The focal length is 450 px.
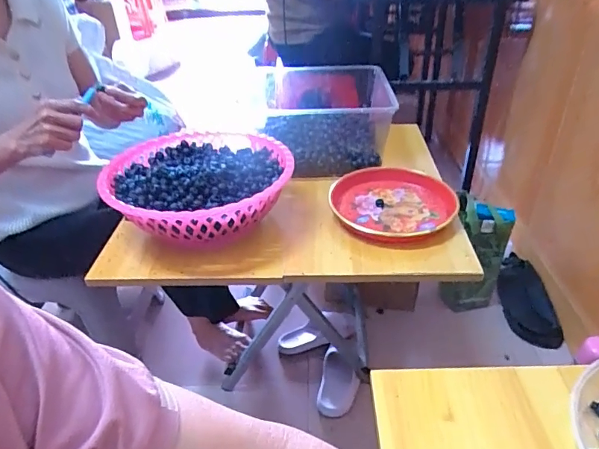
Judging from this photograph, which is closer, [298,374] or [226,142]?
[226,142]

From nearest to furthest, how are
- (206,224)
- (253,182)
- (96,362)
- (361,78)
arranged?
(96,362)
(206,224)
(253,182)
(361,78)

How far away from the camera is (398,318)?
1319 mm

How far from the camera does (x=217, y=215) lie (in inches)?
25.58

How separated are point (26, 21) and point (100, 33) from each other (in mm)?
766

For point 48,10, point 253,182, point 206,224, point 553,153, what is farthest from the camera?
point 553,153

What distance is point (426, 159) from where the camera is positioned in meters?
1.31

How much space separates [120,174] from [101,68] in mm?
893

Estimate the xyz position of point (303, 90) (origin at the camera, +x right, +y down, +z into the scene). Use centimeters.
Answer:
(1.3, -33.0, 114.7)

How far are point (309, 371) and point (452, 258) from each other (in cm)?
59.3

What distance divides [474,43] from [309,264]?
136.1 centimetres

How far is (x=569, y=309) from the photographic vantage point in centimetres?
120.6

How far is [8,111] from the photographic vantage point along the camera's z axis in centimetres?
83.4

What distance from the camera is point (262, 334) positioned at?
1.04 m

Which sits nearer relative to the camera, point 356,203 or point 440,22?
point 356,203

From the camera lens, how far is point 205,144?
86.9 cm

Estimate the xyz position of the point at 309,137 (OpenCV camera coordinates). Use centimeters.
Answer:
(2.1, -17.7, 94.3)

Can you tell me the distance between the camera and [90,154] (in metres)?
1.04

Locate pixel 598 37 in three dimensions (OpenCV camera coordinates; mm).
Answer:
(704, -438, 1063)

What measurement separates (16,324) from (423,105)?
6.173ft

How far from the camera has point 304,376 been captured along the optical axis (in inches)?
44.93

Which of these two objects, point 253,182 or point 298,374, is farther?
point 298,374

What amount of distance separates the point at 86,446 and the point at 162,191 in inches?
21.02
